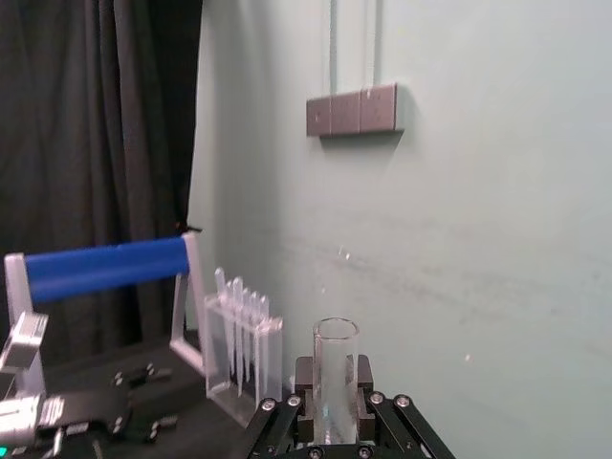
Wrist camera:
| the point at (x=382, y=68) depth (from camera) | 772 millimetres |
| camera-to-point at (x=426, y=273) distance | 759 millimetres |
| distance from camera to the point at (x=78, y=260) | 600 millimetres |
